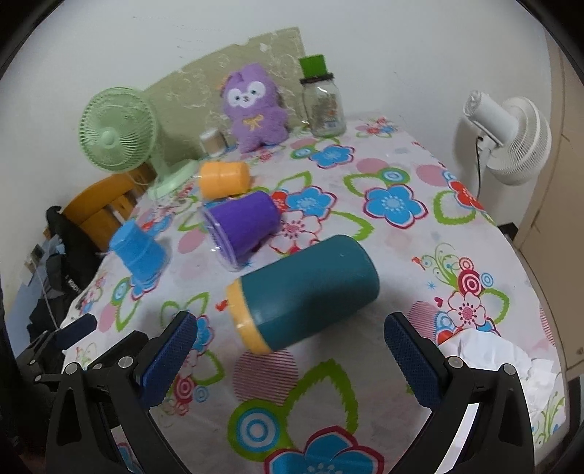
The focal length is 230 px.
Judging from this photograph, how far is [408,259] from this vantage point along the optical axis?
0.20 m

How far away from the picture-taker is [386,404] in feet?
0.41

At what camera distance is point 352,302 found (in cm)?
15.4

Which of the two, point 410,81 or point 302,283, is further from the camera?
point 410,81

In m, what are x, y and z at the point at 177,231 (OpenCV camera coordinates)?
(-0.193, -0.031, 0.350)

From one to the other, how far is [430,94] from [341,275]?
660 mm

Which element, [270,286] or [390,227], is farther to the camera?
[390,227]

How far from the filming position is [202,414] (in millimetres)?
148

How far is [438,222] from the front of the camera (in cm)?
21.5

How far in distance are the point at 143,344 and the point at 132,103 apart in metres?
0.47

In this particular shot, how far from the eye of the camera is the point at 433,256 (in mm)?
191

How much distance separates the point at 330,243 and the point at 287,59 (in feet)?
1.71

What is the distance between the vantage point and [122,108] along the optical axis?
296 millimetres

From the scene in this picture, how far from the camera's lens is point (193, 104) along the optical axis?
0.48 m

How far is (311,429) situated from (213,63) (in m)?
0.69

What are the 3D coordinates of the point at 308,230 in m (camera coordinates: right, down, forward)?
(0.021, -0.023, 0.263)

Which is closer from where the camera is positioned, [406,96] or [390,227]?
[390,227]

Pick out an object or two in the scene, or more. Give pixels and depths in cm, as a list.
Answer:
- teal cup [306, 292]: 14.9 cm
- floral tablecloth [394, 203]: 25.3 cm
